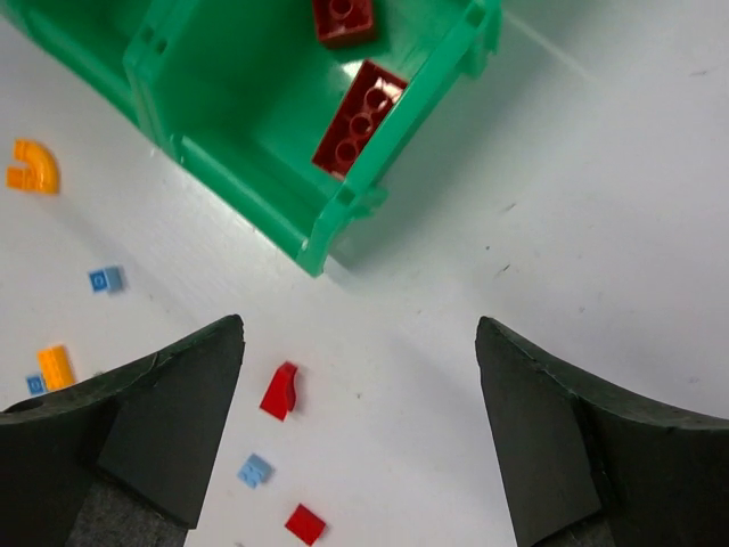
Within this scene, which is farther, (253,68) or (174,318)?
(174,318)

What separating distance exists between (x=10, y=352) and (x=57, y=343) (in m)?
0.048

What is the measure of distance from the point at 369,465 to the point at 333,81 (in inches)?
9.75

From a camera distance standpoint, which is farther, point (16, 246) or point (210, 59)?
point (16, 246)

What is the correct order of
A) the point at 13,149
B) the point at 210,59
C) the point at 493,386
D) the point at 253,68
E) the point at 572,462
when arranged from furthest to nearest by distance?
the point at 13,149
the point at 253,68
the point at 210,59
the point at 493,386
the point at 572,462

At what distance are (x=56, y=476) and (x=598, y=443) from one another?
0.079 meters

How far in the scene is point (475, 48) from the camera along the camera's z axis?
0.185m

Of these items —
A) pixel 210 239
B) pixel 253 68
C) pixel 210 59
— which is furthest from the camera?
pixel 210 239

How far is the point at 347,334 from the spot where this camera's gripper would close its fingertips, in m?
0.144

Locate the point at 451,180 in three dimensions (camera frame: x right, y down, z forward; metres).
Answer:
(0.046, -0.053, 0.264)

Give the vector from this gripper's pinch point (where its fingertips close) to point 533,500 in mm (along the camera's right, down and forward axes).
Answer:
(39, 30, -55)

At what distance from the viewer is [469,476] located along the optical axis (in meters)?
0.287

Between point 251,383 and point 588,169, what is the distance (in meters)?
0.253

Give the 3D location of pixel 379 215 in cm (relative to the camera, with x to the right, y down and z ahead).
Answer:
(0.4, -3.4, 27.5)

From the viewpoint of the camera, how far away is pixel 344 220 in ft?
0.671

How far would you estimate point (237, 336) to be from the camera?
0.474 feet

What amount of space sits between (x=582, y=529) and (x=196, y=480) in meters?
0.088

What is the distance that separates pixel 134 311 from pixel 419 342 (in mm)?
208

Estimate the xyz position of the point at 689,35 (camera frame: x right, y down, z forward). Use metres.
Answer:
(0.163, -0.121, 0.228)

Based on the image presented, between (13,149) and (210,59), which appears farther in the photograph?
(13,149)

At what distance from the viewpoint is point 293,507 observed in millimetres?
318

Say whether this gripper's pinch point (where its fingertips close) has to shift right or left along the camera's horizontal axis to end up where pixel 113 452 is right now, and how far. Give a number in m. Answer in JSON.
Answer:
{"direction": "left", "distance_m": 0.040}

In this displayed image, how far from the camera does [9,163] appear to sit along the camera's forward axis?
329mm

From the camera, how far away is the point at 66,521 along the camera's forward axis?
69mm

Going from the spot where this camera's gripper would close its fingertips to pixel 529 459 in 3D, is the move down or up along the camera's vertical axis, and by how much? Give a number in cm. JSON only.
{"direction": "down", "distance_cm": 2.2}

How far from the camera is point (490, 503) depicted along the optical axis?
0.286 metres

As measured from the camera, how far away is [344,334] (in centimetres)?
29.1
